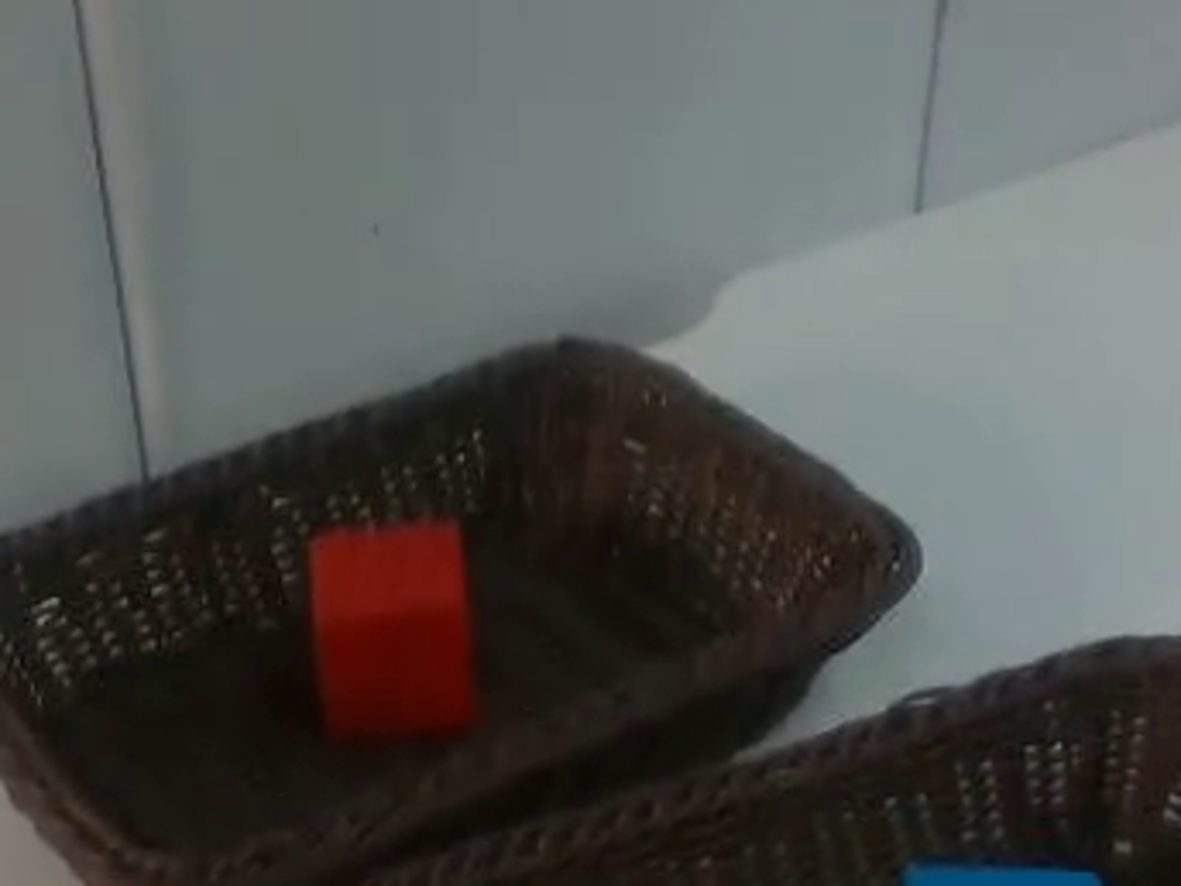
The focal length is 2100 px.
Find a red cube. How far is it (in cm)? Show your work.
Position in the image: (389, 592)
Endpoints: (384, 529), (401, 734)
Span in the image = √((401 − 384)² + (734 − 529)²) = 206 px
True span ≈ 6.7 cm
Depth = focal length × true span ÷ span in the image = 2100 × 6.7 ÷ 206 = 68.3 cm
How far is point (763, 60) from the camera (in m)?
0.90
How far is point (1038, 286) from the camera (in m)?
0.94
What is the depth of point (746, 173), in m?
0.93
